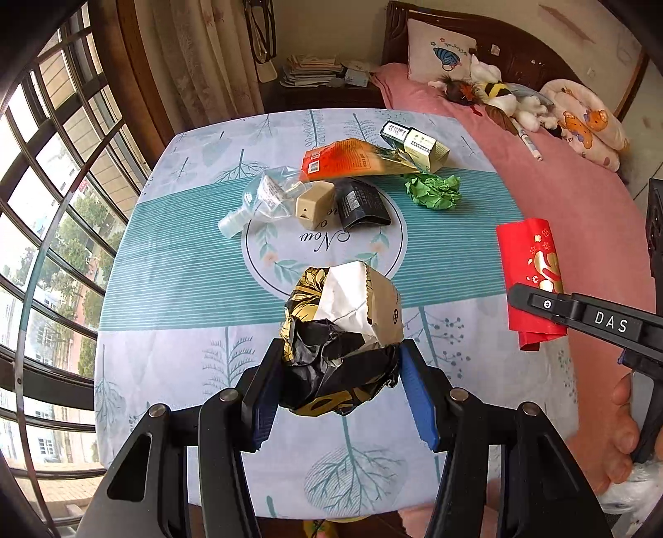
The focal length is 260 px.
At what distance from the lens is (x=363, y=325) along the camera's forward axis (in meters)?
0.10

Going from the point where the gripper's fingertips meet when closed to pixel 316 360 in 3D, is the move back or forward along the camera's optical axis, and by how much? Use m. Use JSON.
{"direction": "back", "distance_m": 0.033}

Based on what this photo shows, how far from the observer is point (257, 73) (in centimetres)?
71.8

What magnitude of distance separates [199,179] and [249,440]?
16.13 inches

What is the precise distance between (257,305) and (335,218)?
14.1cm

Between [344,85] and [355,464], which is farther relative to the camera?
[344,85]

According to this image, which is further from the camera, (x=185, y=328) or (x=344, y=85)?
(x=344, y=85)

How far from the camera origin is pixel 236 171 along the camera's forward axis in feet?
1.15

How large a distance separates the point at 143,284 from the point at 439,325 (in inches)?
14.53

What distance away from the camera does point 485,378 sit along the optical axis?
228mm

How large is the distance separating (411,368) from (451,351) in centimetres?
17.2

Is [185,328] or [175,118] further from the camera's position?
[175,118]

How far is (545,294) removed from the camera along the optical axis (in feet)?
0.46

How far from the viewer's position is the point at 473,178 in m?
0.36

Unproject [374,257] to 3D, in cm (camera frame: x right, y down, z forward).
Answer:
(3.6, -3.0, 28.6)

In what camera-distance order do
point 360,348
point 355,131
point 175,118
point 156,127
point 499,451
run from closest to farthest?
point 360,348
point 499,451
point 355,131
point 156,127
point 175,118

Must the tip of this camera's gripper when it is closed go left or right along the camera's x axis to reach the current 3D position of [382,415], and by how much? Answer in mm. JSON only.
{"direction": "right", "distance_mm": 37}

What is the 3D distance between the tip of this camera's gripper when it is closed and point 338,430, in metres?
0.13

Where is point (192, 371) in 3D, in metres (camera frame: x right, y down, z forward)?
(-0.158, 0.092, 0.224)

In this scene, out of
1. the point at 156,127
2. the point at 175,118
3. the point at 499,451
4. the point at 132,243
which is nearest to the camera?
the point at 499,451

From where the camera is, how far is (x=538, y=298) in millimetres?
144

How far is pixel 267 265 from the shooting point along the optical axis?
0.28m

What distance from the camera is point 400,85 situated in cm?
81.9

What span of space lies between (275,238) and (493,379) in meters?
0.30

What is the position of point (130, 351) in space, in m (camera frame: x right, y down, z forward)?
(-0.261, 0.084, 0.224)

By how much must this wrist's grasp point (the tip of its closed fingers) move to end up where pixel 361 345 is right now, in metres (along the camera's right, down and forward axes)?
(0.008, -0.010, -0.030)

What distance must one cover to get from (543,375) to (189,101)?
1116 mm
